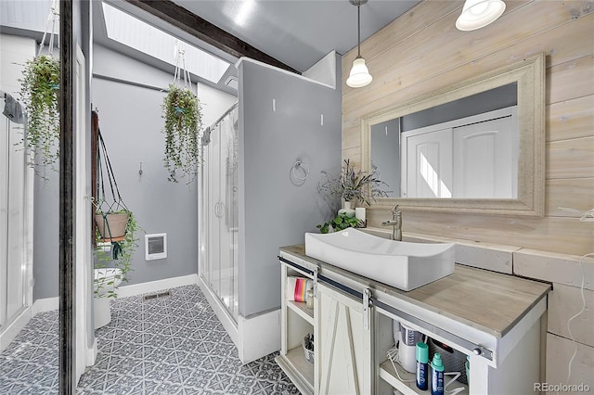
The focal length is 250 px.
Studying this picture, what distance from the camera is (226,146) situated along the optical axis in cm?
226

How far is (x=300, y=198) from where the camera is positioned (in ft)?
6.48

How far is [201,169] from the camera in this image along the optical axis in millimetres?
3072

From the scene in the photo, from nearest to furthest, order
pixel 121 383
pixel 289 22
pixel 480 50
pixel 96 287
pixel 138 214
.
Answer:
1. pixel 480 50
2. pixel 121 383
3. pixel 289 22
4. pixel 96 287
5. pixel 138 214

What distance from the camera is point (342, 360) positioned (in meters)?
1.16

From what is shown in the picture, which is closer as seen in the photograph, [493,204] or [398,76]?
[493,204]

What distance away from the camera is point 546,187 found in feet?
3.65

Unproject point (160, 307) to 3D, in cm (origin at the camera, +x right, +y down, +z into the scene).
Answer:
(-142, 114, 257)

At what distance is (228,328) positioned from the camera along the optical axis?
6.86ft

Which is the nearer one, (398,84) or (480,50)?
(480,50)

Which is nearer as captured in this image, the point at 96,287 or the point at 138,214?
the point at 96,287

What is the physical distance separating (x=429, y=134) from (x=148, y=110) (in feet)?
9.81

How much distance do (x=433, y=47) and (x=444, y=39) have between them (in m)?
0.06

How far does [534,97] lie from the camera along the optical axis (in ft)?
3.69

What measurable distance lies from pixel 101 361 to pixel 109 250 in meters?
1.21

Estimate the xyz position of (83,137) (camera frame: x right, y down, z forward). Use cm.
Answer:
(-141, -40, 164)

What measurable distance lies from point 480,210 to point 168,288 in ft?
10.6

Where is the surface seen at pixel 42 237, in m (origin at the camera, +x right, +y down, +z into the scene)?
(-1.14, 0.18, 1.11)

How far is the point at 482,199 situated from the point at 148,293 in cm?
335

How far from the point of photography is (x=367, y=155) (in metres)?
1.95

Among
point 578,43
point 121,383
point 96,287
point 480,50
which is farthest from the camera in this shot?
point 96,287

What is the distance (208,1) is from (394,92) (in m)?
1.47

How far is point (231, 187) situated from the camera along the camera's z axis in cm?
212
